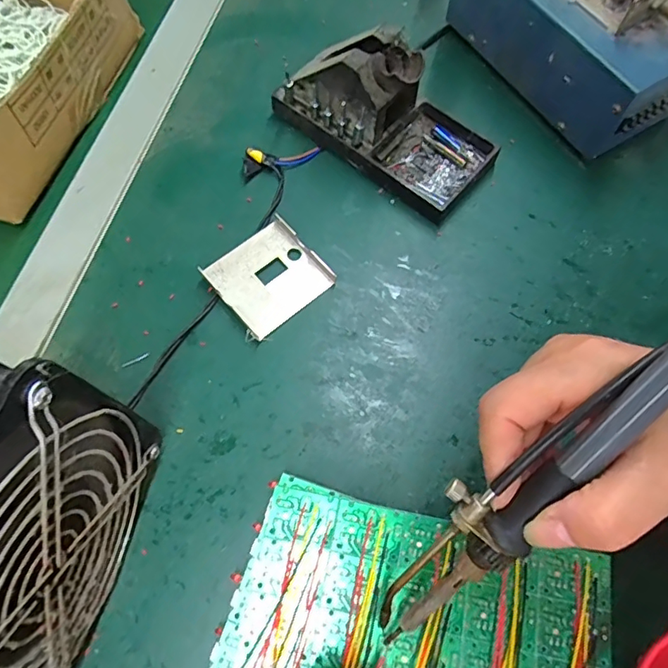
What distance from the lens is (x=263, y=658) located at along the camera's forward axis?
0.24 meters

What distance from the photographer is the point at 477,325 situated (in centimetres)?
34.0

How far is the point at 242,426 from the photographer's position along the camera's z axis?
12.31 inches

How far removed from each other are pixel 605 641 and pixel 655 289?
0.750ft

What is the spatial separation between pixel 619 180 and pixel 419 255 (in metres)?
0.17

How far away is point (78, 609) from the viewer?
9.52 inches

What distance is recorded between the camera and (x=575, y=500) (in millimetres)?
181

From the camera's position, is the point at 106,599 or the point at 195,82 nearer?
the point at 106,599

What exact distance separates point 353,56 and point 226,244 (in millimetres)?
151

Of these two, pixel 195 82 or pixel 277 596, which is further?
pixel 195 82

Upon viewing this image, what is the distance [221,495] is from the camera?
298 millimetres

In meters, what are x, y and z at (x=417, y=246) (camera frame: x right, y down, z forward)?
(0.059, -0.062, 0.363)

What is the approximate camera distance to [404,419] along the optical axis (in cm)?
31.5

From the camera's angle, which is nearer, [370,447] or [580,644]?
[580,644]

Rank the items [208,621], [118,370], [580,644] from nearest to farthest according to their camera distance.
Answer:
[580,644] → [208,621] → [118,370]

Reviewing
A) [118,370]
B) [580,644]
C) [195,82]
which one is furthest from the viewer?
[195,82]

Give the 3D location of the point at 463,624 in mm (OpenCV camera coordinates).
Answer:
(63, 143, 250)

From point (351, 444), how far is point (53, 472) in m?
0.17

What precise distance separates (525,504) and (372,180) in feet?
0.87

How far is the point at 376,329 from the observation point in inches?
13.33

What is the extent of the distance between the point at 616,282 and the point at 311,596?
28.6 cm

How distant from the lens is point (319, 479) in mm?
302

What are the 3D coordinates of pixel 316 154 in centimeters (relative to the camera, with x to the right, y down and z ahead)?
(-1.3, -13.8, 39.2)
